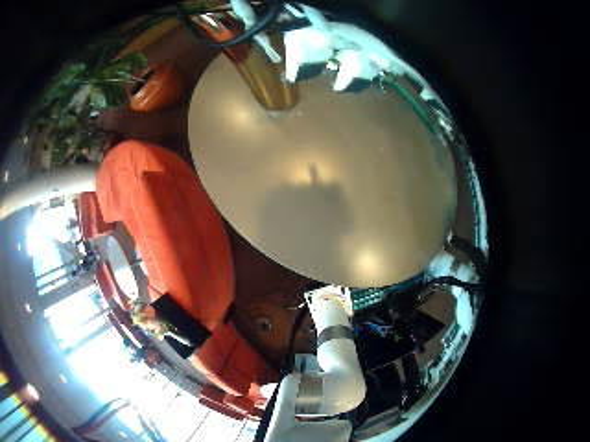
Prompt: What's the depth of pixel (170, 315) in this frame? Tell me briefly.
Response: The picture puts pixel (170, 315) at a depth of 659 mm.

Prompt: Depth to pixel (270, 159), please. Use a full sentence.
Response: In this image, the depth of pixel (270, 159) is roughly 267 mm.

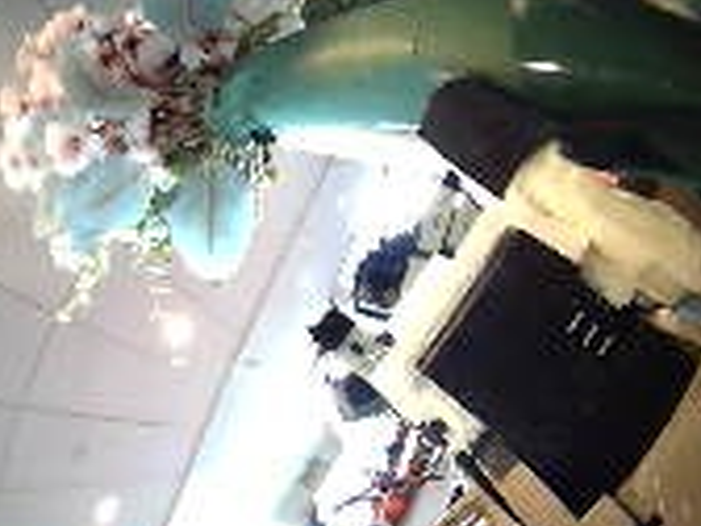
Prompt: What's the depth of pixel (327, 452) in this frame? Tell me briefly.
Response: The picture puts pixel (327, 452) at a depth of 379 mm.

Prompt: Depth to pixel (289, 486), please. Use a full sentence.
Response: In this image, the depth of pixel (289, 486) is roughly 350 mm.

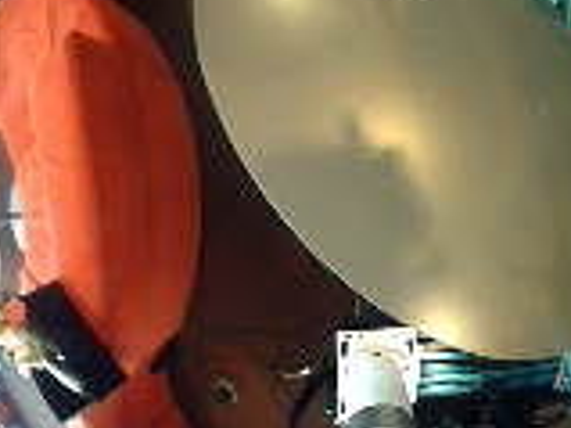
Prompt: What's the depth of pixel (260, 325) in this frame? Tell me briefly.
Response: The picture puts pixel (260, 325) at a depth of 1143 mm.

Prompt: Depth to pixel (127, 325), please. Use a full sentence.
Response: In this image, the depth of pixel (127, 325) is roughly 665 mm.

